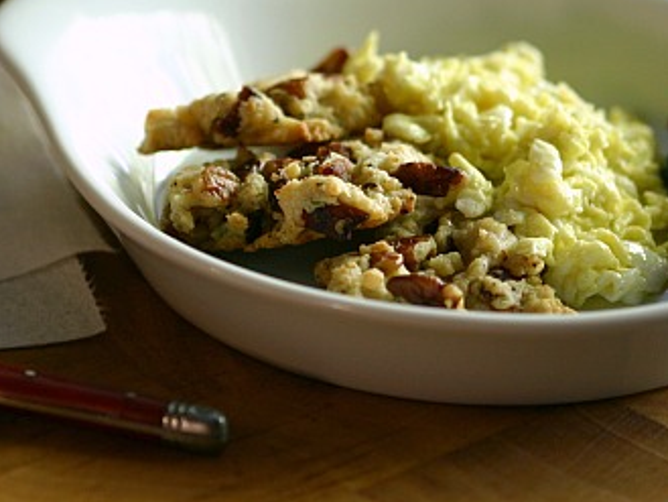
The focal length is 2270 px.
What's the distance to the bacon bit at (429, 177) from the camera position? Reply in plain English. Looking through the camera, the bacon bit at (429, 177) is about 56.2 centimeters away.
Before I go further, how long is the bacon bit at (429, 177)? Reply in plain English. End to end, the bacon bit at (429, 177) spans about 1.7 centimeters.
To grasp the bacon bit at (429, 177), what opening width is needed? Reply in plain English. The real width of the bacon bit at (429, 177) is roughly 0.8 centimeters.
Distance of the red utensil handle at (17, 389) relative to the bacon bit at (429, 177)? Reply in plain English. The direct distance between the bacon bit at (429, 177) and the red utensil handle at (17, 389) works out to 11.7 centimeters.
